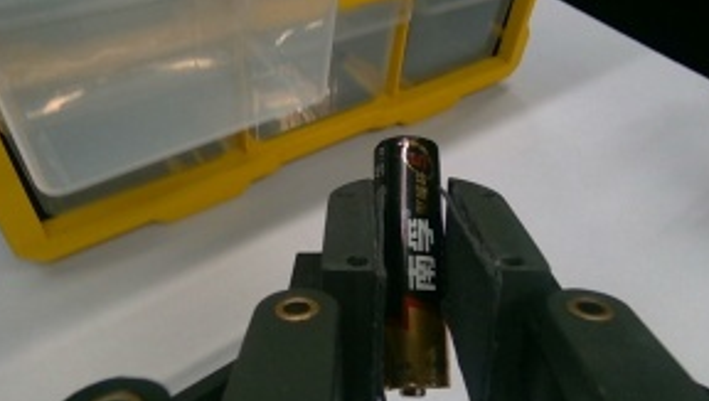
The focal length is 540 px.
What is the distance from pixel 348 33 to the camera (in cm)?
31.4

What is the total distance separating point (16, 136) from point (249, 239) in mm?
172

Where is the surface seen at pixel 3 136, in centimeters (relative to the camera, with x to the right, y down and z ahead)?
(-15.6, -2.9, 23.7)

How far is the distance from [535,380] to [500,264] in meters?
0.016

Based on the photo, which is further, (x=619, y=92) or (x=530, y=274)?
(x=619, y=92)

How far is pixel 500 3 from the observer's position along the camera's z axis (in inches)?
16.23

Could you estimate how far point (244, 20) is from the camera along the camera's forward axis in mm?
179

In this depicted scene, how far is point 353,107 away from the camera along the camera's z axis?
1.251ft

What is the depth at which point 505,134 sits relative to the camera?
419mm

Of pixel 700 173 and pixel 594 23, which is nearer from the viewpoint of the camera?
pixel 700 173

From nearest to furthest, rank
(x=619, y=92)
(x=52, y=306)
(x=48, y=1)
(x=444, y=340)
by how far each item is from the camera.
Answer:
(x=444, y=340), (x=48, y=1), (x=52, y=306), (x=619, y=92)

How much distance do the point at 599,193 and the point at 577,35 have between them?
24.0 centimetres

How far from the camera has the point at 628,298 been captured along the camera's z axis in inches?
12.58

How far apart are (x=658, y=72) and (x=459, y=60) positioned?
225 mm

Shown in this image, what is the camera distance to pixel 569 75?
19.36 inches

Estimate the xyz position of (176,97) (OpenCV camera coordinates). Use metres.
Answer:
(-0.061, -0.035, 0.182)

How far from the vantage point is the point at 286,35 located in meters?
0.192
